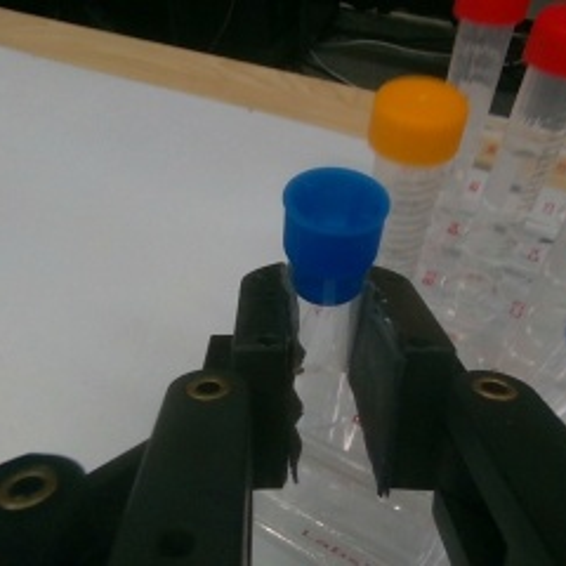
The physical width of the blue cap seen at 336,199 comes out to 1.2 cm.
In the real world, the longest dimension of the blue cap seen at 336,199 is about 1.9 cm.
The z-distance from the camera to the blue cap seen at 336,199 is 6.8 cm.
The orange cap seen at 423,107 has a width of 2.0 cm.
